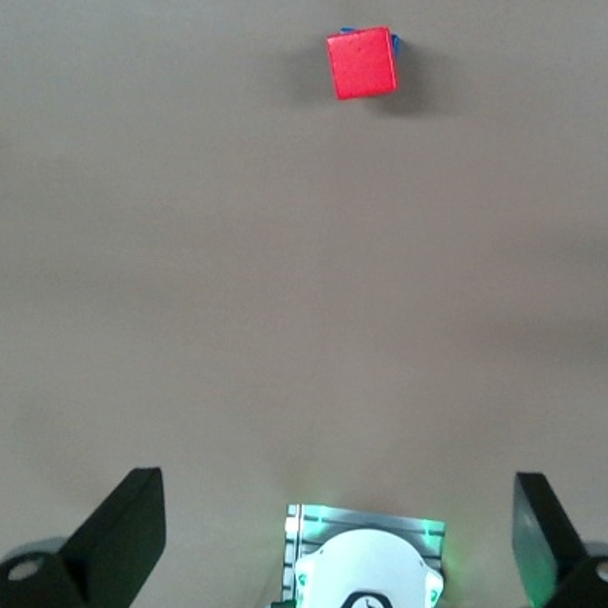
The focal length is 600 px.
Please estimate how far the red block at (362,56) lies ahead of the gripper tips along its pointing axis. Around 33.3cm to go.
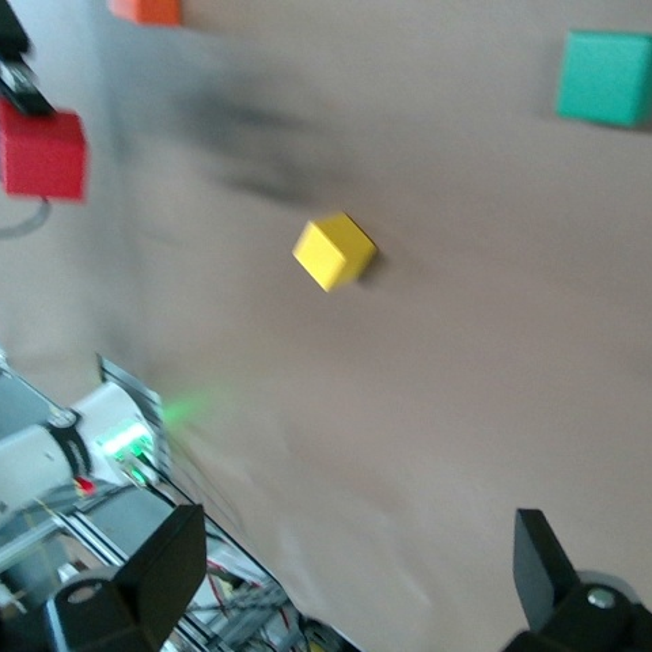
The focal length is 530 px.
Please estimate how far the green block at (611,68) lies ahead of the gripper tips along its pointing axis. Around 17.5cm to go.
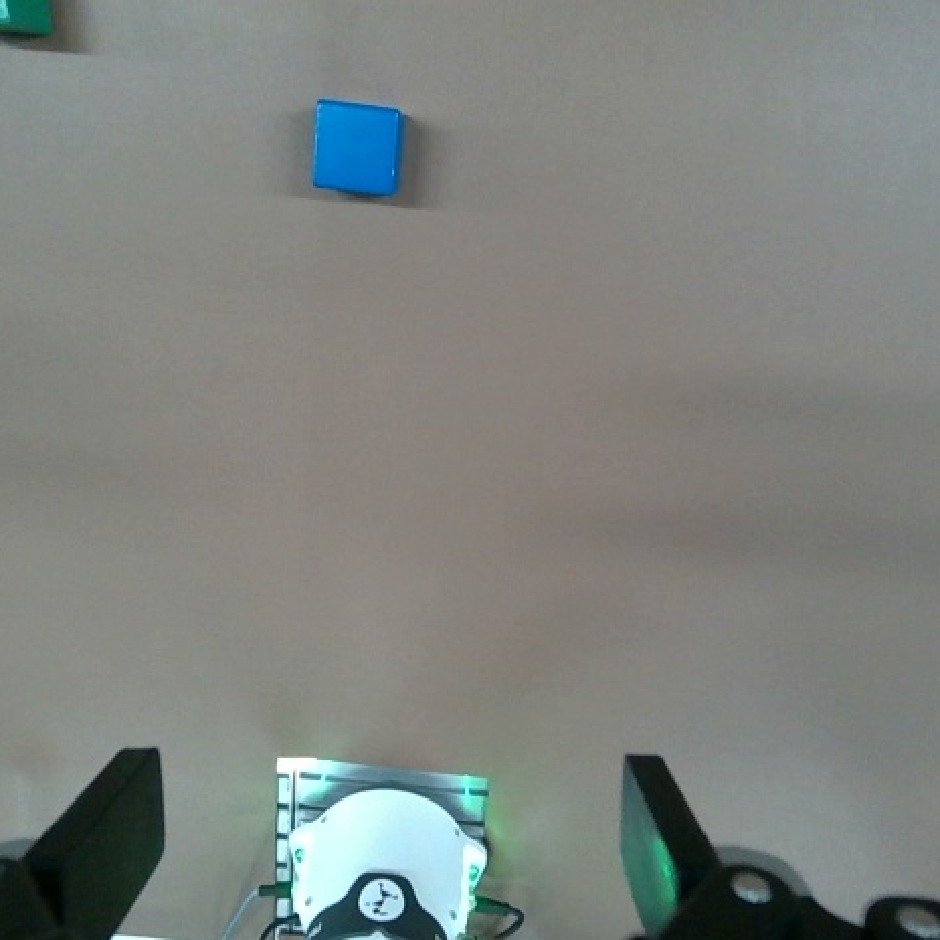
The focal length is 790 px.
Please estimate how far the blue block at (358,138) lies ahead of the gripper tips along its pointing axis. Around 33.7cm to go.
